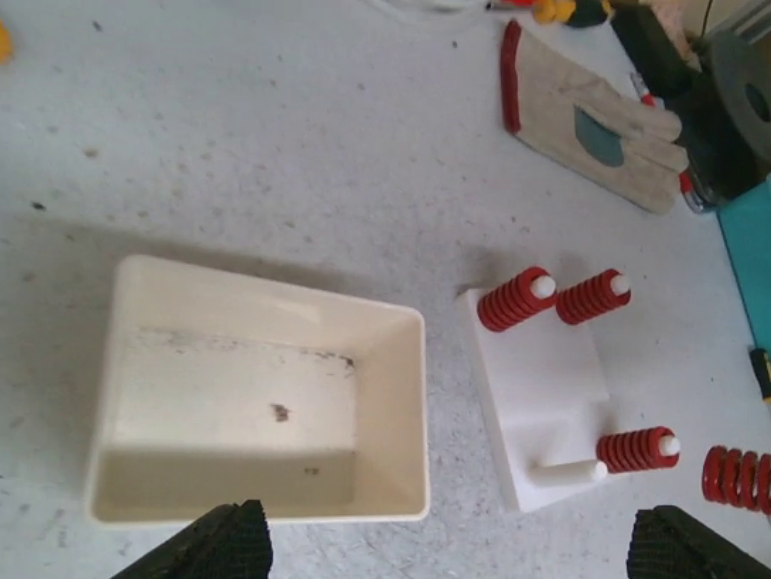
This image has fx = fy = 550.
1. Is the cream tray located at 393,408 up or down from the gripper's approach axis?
Move the gripper down.
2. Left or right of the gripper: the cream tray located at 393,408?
Left, no doubt.
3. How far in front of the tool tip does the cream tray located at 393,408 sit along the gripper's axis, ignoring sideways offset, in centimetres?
It's 19.3 cm.
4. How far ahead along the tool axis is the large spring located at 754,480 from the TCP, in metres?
About 0.138 m along the axis.
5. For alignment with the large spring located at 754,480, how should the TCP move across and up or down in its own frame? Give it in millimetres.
You'd move 143 mm right and 101 mm down.
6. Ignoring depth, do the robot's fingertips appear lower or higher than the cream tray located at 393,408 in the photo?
The robot's fingertips are lower in the photo.
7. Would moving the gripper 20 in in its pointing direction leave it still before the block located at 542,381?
No.
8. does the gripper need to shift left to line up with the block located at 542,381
No.
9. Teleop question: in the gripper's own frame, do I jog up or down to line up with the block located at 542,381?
Go down.
